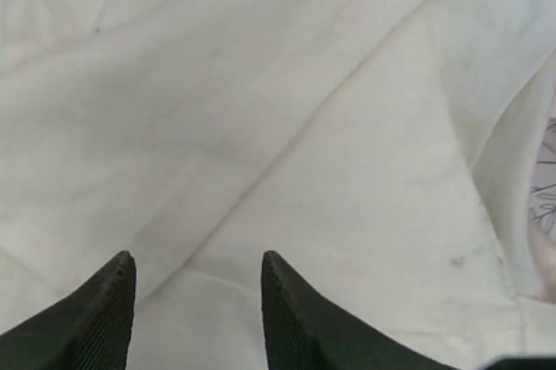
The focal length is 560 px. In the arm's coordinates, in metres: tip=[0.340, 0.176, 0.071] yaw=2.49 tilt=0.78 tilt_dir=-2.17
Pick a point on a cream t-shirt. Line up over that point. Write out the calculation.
Cream t-shirt: pixel (214, 116)
Spot straight below the gripper: (207, 228)
Error right in the image ≈ 0.003 m
Error up in the image ≈ 0.042 m
Image right, in the arm's axes = (cos(yaw), sin(yaw)) = (cos(2.49), sin(2.49)) = (-0.795, 0.606)
Image up, in the arm's axes = (-sin(yaw), cos(yaw)) = (-0.606, -0.795)
Move = error right × image right + error up × image up = 0.003 × (-0.795, 0.606) + 0.042 × (-0.606, -0.795) = (-0.028, -0.032) m
Target = tip + move = (0.340, 0.176) + (-0.028, -0.032) = (0.312, 0.144) m
Length of the move = √((-0.028)² + (-0.032)²) = 0.043 m
Already lined up (within 0.02 m)? 0.043 ≥ 0.02, so no
